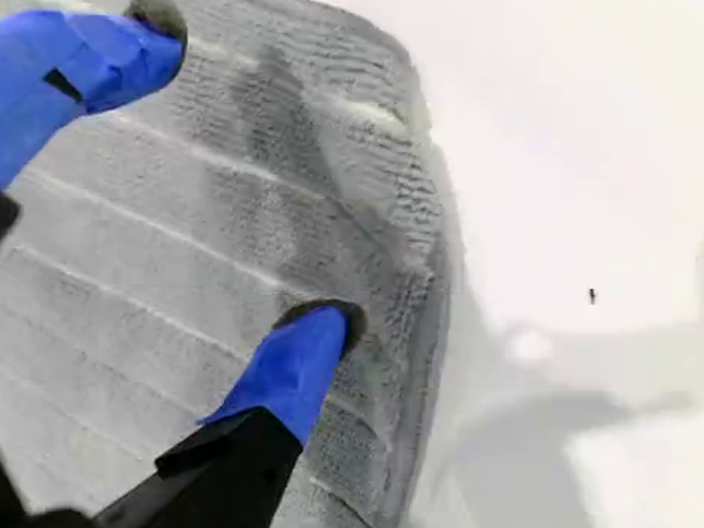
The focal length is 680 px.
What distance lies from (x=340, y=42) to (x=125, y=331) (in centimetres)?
10.8

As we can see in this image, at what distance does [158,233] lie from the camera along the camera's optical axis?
0.183 metres

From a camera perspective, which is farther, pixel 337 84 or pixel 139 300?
pixel 139 300

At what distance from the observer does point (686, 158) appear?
0.381 ft

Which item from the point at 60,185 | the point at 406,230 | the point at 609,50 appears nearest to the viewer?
the point at 609,50

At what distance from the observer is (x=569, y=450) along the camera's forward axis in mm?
144

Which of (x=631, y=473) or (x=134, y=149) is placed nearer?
(x=631, y=473)

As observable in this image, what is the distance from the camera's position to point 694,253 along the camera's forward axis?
0.120 meters

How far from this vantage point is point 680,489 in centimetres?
13.4

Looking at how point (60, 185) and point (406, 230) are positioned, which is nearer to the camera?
point (406, 230)

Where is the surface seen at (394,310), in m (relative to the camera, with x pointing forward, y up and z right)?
(0.154, -0.011, 0.010)

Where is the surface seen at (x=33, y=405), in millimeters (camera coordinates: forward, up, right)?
(228, -46, -102)

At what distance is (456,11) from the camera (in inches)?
5.09

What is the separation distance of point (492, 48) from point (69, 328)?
5.94 inches

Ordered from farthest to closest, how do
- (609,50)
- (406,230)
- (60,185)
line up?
1. (60,185)
2. (406,230)
3. (609,50)

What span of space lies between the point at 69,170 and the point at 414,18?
0.108 m

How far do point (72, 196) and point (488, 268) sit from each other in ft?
0.390

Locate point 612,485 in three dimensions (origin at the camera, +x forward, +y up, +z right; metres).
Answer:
(0.141, -0.046, 0.055)

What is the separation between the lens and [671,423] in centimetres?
13.1

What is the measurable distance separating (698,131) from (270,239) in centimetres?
9.7

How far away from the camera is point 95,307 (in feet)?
0.664

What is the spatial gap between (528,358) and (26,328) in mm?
158

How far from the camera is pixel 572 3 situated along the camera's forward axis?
4.66 inches
